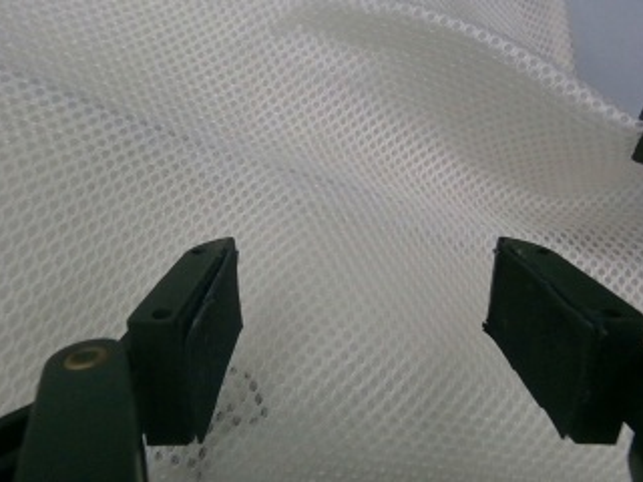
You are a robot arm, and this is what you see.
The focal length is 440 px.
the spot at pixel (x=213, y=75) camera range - 17 centimeters.
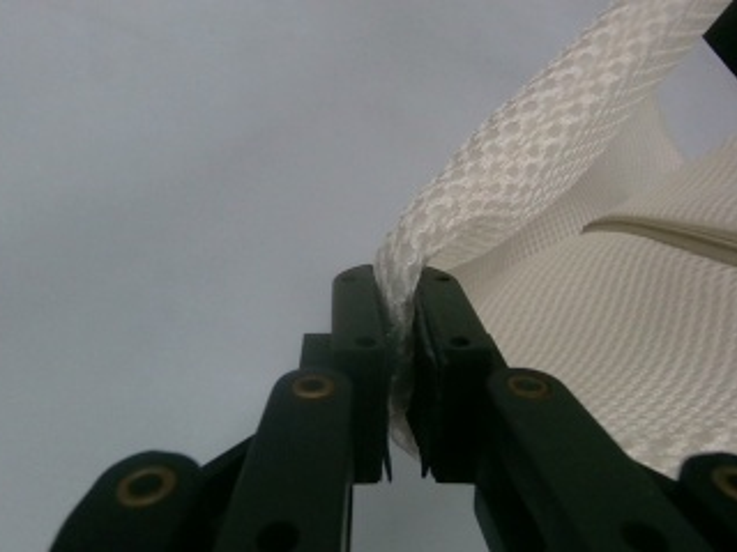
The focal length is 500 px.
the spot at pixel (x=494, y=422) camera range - 7 centimeters.
